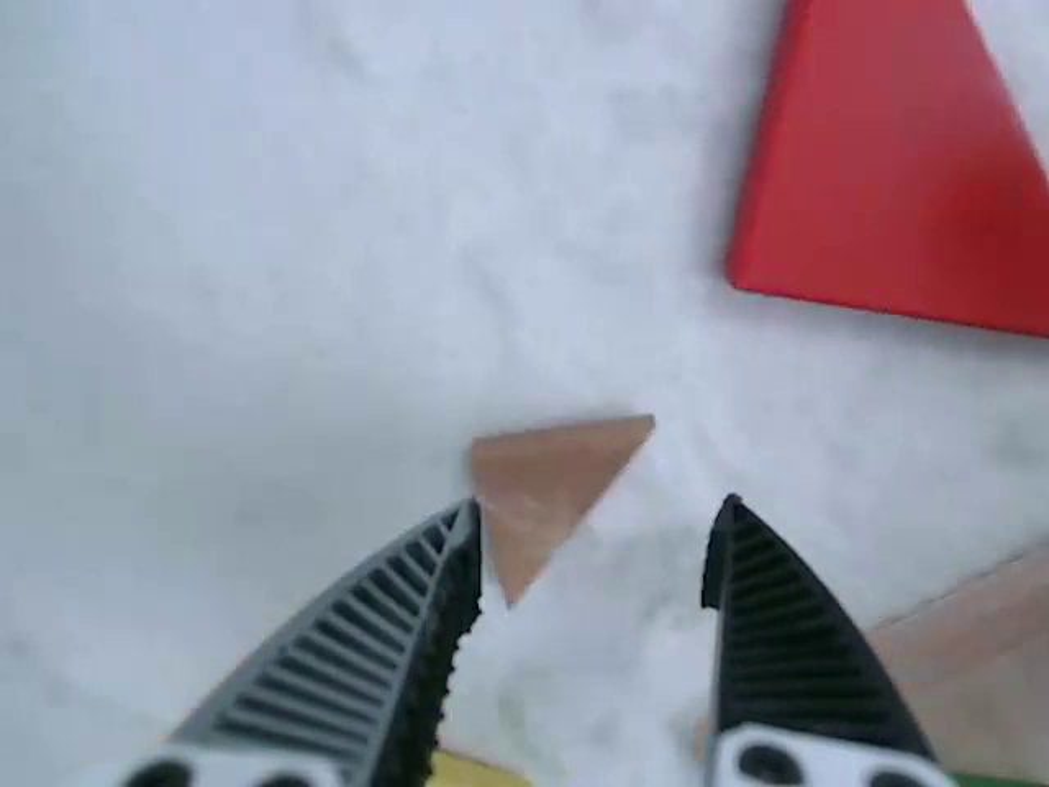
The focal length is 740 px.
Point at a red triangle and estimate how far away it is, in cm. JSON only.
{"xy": [894, 164], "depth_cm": 11.8}
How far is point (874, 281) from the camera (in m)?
0.125
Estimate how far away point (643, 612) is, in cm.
15.8
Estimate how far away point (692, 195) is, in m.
0.126
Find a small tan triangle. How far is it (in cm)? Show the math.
Location: (549, 482)
Edges: (488, 436), (584, 512)
Apparent size = √((584 - 488)² + (512 - 436)²) = 122 px
True size ≈ 2.5 cm
Distance = focal length · true size / apparent size = 740 · 2.5 / 122 = 15.2 cm
